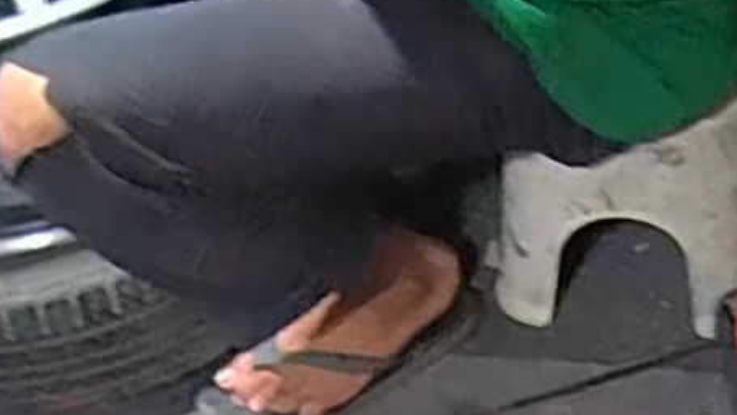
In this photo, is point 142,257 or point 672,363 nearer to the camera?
point 142,257

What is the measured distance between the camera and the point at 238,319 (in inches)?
32.34

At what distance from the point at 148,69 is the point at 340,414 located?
413mm

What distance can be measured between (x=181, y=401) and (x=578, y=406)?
357mm

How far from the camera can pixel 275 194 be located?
2.387ft

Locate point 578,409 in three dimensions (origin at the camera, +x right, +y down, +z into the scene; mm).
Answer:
(176, 169, 898)

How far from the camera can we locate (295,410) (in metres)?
0.943

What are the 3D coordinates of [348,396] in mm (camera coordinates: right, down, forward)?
(-16, 162, 941)

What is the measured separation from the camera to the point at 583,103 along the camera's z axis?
0.733 metres

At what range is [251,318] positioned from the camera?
2.700 feet

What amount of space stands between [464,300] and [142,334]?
0.929 ft

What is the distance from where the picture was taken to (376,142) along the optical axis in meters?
0.744

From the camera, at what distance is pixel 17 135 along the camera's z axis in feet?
2.110

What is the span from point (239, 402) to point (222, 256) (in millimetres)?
266

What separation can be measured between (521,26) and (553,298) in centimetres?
32.6

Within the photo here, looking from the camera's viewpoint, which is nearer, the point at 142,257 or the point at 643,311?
the point at 142,257

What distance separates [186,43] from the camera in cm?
63.0

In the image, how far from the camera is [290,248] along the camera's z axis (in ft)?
2.548

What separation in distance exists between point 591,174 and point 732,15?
18.0 cm

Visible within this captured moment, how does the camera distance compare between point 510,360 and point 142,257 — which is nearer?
point 142,257

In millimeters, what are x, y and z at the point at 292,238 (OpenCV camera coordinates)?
(-52, 22, 772)
